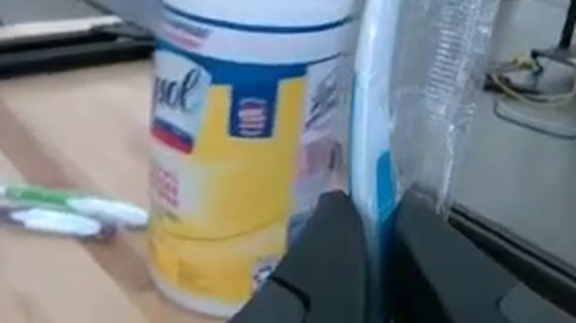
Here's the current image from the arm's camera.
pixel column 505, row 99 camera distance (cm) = 339.4
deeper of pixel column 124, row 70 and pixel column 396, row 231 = pixel column 124, row 70
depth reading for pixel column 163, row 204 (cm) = 38.8
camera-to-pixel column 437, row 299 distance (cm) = 7.1
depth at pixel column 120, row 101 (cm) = 67.6
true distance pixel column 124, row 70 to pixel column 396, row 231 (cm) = 70.0
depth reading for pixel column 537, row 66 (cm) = 380.7
